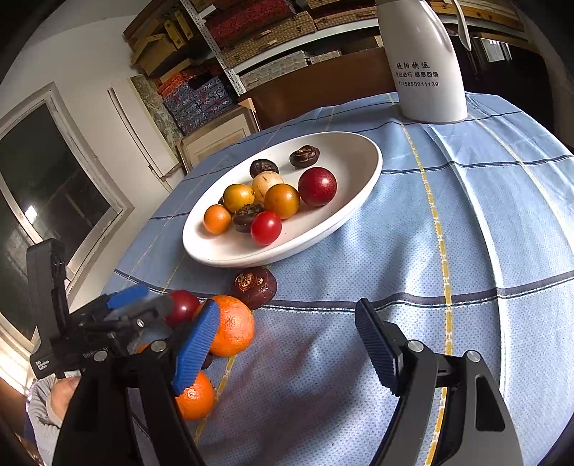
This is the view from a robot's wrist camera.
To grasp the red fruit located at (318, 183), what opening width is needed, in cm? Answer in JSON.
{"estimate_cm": 3.7}

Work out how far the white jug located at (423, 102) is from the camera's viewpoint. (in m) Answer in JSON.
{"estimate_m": 0.264}

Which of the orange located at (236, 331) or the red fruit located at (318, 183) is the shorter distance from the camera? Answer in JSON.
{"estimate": "orange"}

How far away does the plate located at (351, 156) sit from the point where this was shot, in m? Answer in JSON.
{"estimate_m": 0.259}

